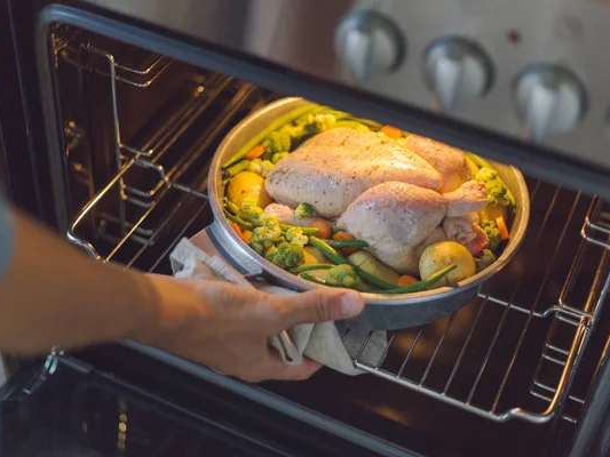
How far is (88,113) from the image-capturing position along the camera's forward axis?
113 cm

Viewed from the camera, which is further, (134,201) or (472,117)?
(134,201)

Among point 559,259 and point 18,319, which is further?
point 559,259

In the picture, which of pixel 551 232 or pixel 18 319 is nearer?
pixel 18 319

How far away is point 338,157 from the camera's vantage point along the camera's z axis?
109 centimetres

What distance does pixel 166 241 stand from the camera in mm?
1266

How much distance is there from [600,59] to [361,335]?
519 mm

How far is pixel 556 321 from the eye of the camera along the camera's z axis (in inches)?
45.6

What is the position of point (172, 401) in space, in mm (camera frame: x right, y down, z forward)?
(-185, 241, 1201)

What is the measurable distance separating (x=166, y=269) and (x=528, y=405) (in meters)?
0.52

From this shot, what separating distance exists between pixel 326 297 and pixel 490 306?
1.24ft

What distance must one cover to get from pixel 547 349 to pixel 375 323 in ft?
0.92

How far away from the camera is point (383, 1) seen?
68 cm

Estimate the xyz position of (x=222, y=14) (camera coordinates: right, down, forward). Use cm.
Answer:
(-7, -19, 75)

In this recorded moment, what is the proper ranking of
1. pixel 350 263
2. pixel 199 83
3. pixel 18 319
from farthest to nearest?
pixel 199 83, pixel 350 263, pixel 18 319

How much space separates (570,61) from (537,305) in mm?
621

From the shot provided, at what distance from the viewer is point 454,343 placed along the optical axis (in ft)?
3.86

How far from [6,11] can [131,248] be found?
456mm

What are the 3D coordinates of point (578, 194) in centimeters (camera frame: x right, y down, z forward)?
(38, -5, 122)

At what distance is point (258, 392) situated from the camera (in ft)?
3.60

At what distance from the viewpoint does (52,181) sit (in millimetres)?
1056

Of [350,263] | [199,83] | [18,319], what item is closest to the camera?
[18,319]

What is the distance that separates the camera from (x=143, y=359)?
48.3 inches
